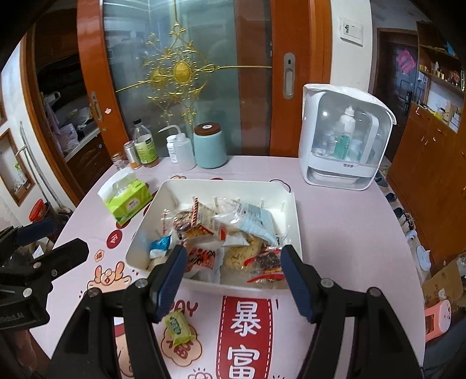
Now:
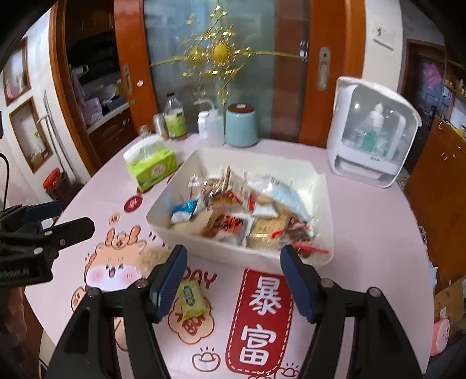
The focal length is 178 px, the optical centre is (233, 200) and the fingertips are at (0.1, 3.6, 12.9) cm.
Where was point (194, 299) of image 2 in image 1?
[180, 328]
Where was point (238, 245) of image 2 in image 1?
[212, 277]
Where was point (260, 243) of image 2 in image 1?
[234, 271]
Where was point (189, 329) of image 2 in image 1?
[181, 354]
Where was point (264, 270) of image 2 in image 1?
[241, 295]
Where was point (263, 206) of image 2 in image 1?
[233, 236]
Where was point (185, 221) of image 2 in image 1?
[162, 257]
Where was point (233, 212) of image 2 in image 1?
[206, 243]
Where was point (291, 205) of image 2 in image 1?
[259, 233]
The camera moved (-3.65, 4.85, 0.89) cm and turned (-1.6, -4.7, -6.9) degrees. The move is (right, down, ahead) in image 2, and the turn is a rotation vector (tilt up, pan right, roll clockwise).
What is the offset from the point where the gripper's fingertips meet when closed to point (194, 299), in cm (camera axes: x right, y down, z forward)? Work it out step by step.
In image 1: (180, 328)
Lens distortion: too large to triangulate
Depth: about 25.6 cm
Right of the camera: about -6.5 cm
Down from the camera: about 16.2 cm
From the fingertips = (right, down, depth) - fingertips = (-6.5, 16.2, 25.6) - (0.1, 3.6, 12.9) = (-6.6, 12.6, 12.7) cm
Between the fingers? no
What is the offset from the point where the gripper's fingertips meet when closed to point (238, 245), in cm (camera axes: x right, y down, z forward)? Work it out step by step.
In image 1: (212, 277)
Lens distortion: too large to triangulate
Depth: about 29.1 cm
Right of the camera: about 0.9 cm
Down from the camera: about 7.5 cm
From the fingertips = (right, down, depth) - fingertips = (0.9, 7.5, 29.1) - (0.1, 3.6, 12.9) = (0.8, 3.9, 16.2) cm
Between the fingers? no
